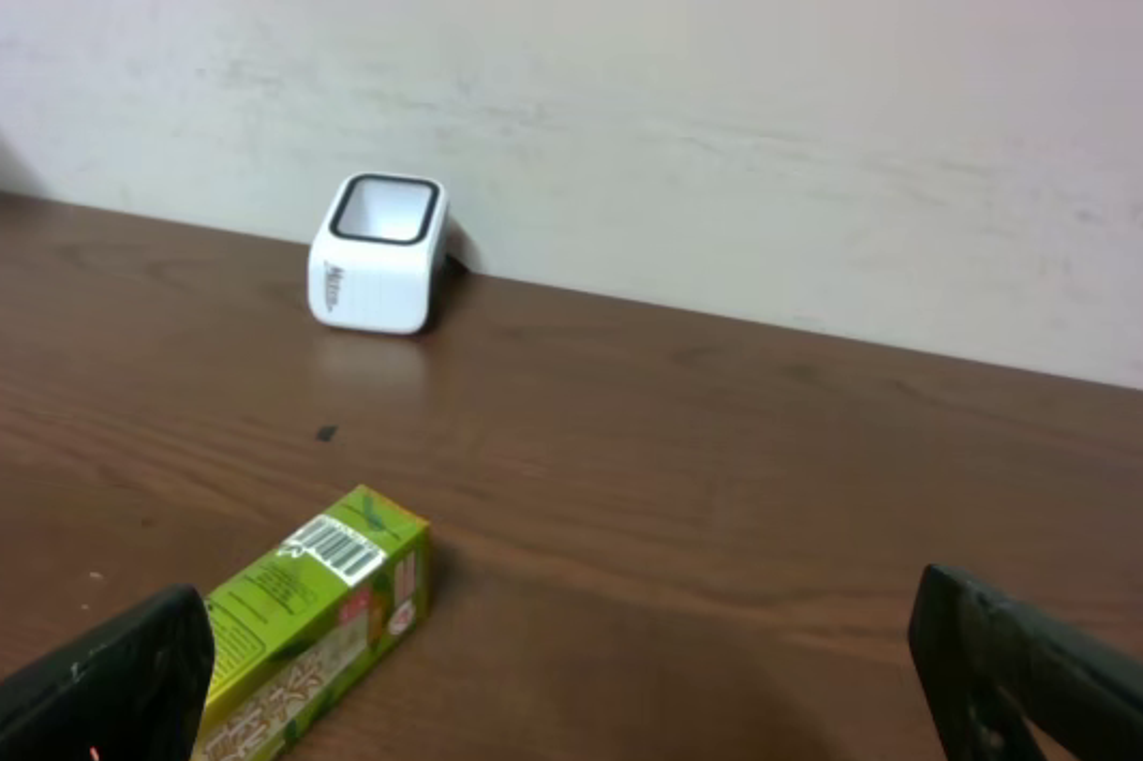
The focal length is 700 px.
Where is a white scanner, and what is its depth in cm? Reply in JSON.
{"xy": [378, 239], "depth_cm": 48.6}
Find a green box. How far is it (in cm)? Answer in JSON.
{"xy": [318, 609], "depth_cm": 22.1}
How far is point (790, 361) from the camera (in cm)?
52.7
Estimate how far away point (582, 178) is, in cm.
55.2
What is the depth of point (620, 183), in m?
0.547
